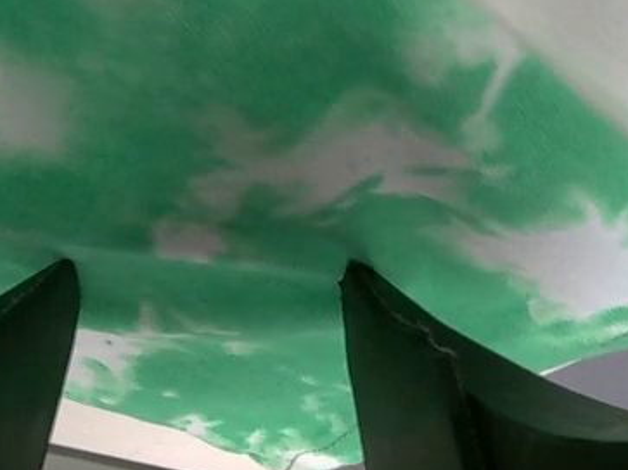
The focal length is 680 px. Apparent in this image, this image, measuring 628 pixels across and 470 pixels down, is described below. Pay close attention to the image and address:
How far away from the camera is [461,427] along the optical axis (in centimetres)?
7.7

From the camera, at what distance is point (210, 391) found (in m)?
0.195

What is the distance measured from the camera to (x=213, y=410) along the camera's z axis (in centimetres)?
20.5

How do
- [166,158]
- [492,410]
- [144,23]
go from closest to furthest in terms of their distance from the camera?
[492,410] < [144,23] < [166,158]

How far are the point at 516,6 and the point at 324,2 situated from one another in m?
0.027

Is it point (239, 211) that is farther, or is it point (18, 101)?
point (239, 211)

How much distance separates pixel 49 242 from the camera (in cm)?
13.2

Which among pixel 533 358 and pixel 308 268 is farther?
pixel 533 358

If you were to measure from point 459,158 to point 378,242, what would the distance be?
27 millimetres

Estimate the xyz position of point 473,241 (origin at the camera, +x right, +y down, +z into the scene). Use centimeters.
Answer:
(3.3, 0.1, 14.6)

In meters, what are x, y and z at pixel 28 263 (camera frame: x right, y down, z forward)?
(-0.060, 0.006, 0.138)

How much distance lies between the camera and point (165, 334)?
0.545 feet

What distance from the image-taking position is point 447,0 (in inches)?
3.77

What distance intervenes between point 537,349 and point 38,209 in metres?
0.133

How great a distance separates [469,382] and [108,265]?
84 mm

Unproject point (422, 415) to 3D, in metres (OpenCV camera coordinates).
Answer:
(0.014, 0.024, 0.092)

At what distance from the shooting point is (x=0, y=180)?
11.6 centimetres

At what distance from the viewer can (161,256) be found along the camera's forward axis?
0.140m

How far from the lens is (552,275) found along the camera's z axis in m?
0.159

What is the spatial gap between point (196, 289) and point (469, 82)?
0.248ft

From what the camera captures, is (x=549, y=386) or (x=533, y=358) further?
(x=533, y=358)

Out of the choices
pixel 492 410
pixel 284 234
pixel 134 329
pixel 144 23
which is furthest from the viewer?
pixel 134 329

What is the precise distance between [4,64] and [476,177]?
0.084 metres
